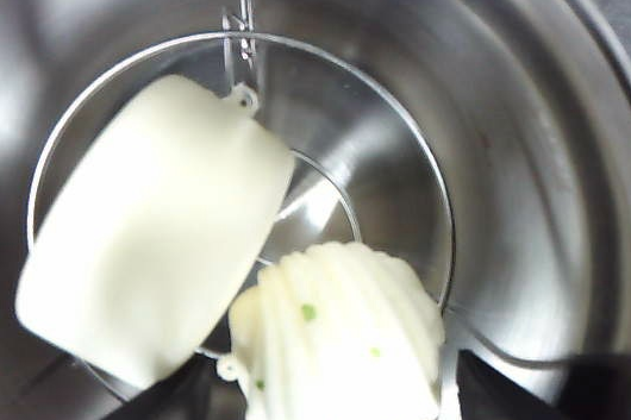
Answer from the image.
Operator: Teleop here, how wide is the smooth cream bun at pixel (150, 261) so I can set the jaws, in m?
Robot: roughly 0.037 meters
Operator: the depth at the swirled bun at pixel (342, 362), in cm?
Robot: roughly 11.4 centimeters
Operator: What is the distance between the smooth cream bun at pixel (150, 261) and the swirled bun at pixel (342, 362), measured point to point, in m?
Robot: roughly 0.044 meters
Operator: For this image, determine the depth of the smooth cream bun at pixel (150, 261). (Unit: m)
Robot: roughly 0.100 meters
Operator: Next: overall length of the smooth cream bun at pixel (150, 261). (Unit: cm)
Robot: roughly 6.4 centimeters
